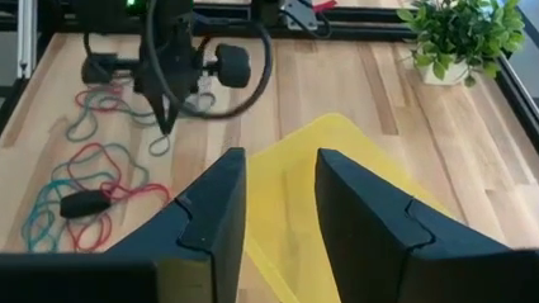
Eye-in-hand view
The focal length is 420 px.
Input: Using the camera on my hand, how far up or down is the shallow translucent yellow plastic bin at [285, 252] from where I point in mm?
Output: Around 259 mm down, I think.
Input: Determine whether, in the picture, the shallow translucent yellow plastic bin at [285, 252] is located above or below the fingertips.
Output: The shallow translucent yellow plastic bin at [285, 252] appears below the fingertips in the picture.
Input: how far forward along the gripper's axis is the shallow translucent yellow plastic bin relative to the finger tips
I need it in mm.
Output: About 266 mm.
